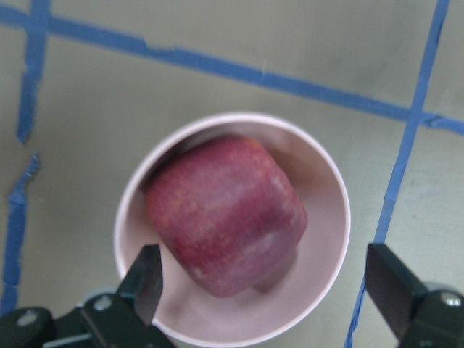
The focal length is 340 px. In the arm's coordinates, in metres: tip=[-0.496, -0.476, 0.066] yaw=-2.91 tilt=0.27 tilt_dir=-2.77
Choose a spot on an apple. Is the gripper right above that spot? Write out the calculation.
Apple: pixel (226, 210)
Spot straight below the gripper: (262, 255)
Error right in the picture ≈ -0.016 m
Error up in the picture ≈ 0.022 m
Picture right, in the arm's axes = (cos(yaw), sin(yaw)) = (cos(-2.91), sin(-2.91)) = (-0.973, -0.230)
Picture up, in the arm's axes = (-sin(yaw), cos(yaw)) = (0.230, -0.973)
Move = error right · picture right + error up · picture up = -0.016 · (-0.973, -0.230) + 0.022 · (0.230, -0.973) = (0.021, -0.018) m
New position = tip + move = (-0.496, -0.476) + (0.021, -0.018) = (-0.475, -0.494) m
Length of the move = √(0.021² + (-0.018)²) = 0.028 m
Lined up (within 0.02 m)? 0.028 ≥ 0.02, so no
